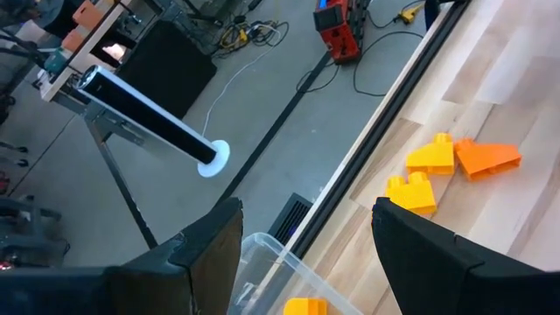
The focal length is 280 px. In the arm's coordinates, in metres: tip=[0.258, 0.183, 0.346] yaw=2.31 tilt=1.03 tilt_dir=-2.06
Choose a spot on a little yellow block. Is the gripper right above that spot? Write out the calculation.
Little yellow block: at (430, 160)
Spot straight below the gripper: (427, 307)
Offset right in the picture ≈ 0.059 m
Offset up in the picture ≈ 0.185 m
Picture right, in the arm's axes = (cos(yaw), sin(yaw)) = (cos(2.31), sin(2.31)) = (-0.674, 0.739)
Picture up, in the arm's axes = (-sin(yaw), cos(yaw)) = (-0.739, -0.674)
Move = offset right · picture right + offset up · picture up = 0.059 · (-0.674, 0.739) + 0.185 · (-0.739, -0.674) = (-0.176, -0.081) m
Goal = tip + move = (0.258, 0.183) + (-0.176, -0.081) = (0.082, 0.102) m
Length of the move = √((-0.176)² + (-0.081)²) = 0.194 m
Lined up (within 0.02 m)? 0.194 ≥ 0.02, so no
